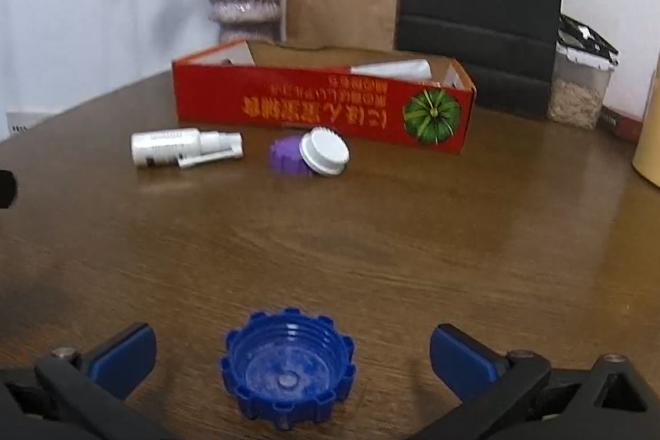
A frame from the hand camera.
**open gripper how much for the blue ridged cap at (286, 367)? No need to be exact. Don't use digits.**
Forty-seven millimetres

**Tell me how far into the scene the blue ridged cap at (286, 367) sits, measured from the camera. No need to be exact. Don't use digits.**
One hundred fifty-two millimetres

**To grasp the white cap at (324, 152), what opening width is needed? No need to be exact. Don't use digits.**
Forty-one millimetres

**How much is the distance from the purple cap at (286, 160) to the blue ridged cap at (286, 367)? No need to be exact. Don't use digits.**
Two hundred twenty-nine millimetres

